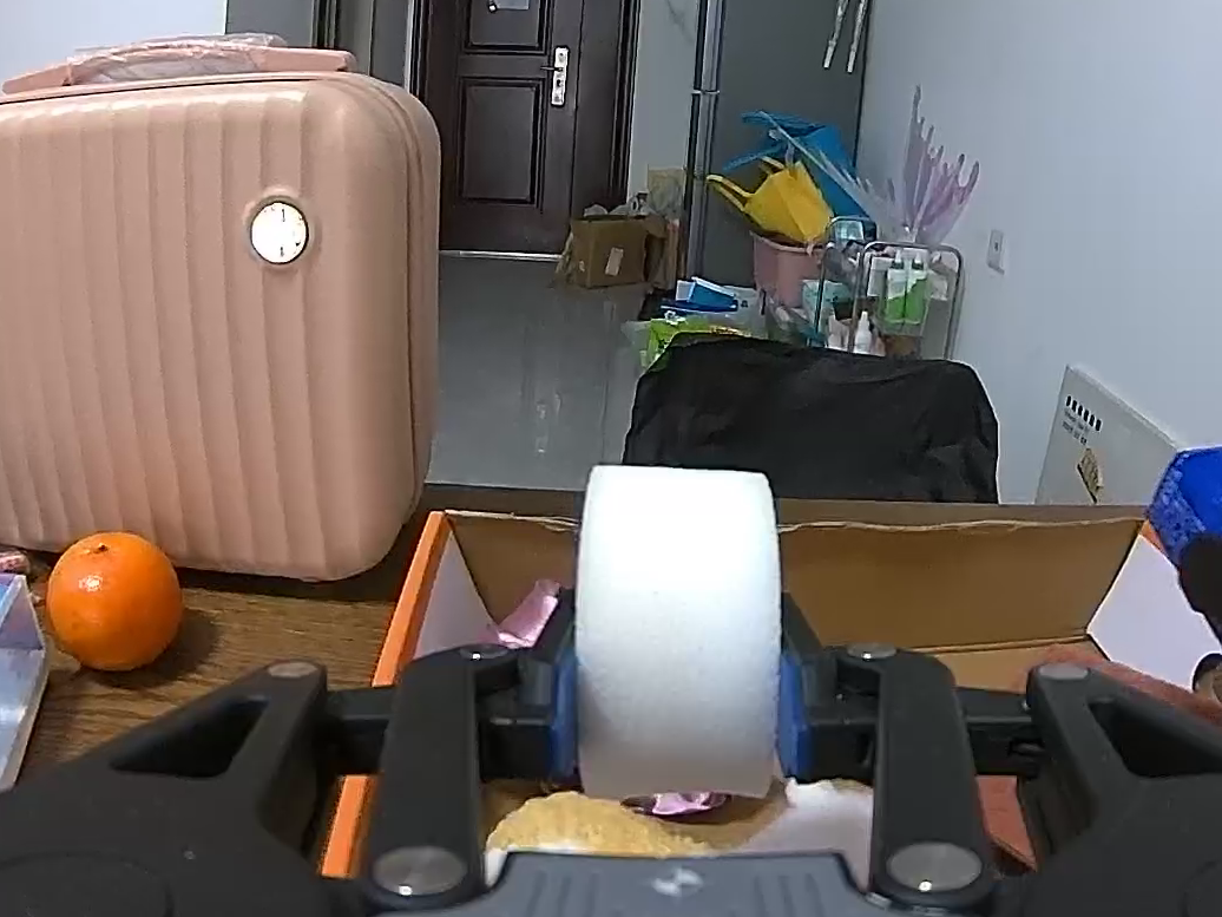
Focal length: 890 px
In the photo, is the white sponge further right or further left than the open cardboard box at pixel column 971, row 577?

left

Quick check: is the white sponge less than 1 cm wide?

no

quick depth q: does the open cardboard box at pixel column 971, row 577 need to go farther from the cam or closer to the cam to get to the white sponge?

closer

